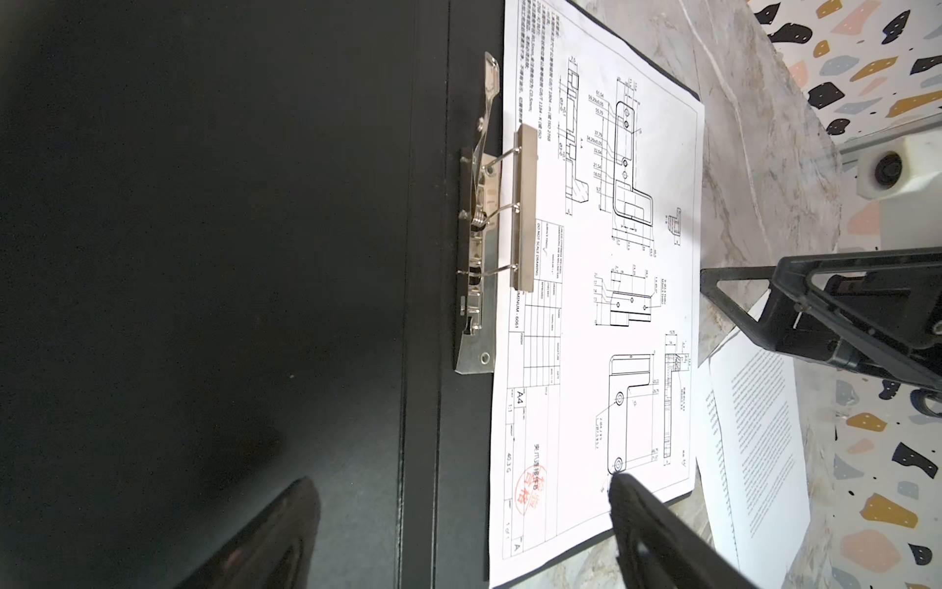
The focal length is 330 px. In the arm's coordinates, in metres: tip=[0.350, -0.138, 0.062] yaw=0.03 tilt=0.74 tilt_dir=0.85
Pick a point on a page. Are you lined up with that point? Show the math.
Page: pixel (596, 338)
Spot straight below the gripper: (403, 454)
Error right in the image ≈ 0.128 m
Error up in the image ≈ 0.039 m
Image right, in the arm's axes = (cos(yaw), sin(yaw)) = (cos(0.03), sin(0.03)) = (1.000, 0.030)
Image up, in the arm's axes = (-sin(yaw), cos(yaw)) = (-0.030, 1.000)
Move = error right × image right + error up × image up = 0.128 × (1.000, 0.030) + 0.039 × (-0.030, 1.000) = (0.127, 0.043) m
New position = tip + move = (0.350, -0.138) + (0.127, 0.043) = (0.477, -0.095) m
Distance to move = √(0.127² + 0.043²) = 0.134 m
Lined up (within 0.02 m)? 0.134 ≥ 0.02, so no
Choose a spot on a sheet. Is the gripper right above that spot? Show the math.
Sheet: pixel (747, 428)
Spot straight below the gripper: (403, 454)
Error right in the image ≈ 0.367 m
Error up in the image ≈ -0.049 m, after correcting for the viewing angle (in raw pixels, the point is above the landing spot)
Image right, in the arm's axes = (cos(yaw), sin(yaw)) = (cos(0.03), sin(0.03)) = (1.000, 0.030)
Image up, in the arm's axes = (-sin(yaw), cos(yaw)) = (-0.030, 1.000)
Move = error right × image right + error up × image up = 0.367 × (1.000, 0.030) + (-0.049) × (-0.030, 1.000) = (0.368, -0.038) m
New position = tip + move = (0.350, -0.138) + (0.368, -0.038) = (0.718, -0.176) m
Distance to move = √(0.368² + (-0.038)²) = 0.370 m
Lined up (within 0.02 m)? 0.370 ≥ 0.02, so no
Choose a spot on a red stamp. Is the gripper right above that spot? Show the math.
Red stamp: pixel (531, 483)
Spot straight below the gripper: (403, 454)
Error right in the image ≈ 0.073 m
Error up in the image ≈ -0.030 m
Image right, in the arm's axes = (cos(yaw), sin(yaw)) = (cos(0.03), sin(0.03)) = (1.000, 0.030)
Image up, in the arm's axes = (-sin(yaw), cos(yaw)) = (-0.030, 1.000)
Move = error right × image right + error up × image up = 0.073 × (1.000, 0.030) + (-0.030) × (-0.030, 1.000) = (0.074, -0.028) m
New position = tip + move = (0.350, -0.138) + (0.074, -0.028) = (0.424, -0.166) m
Distance to move = √(0.074² + (-0.028)²) = 0.079 m
Lined up (within 0.02 m)? 0.079 ≥ 0.02, so no
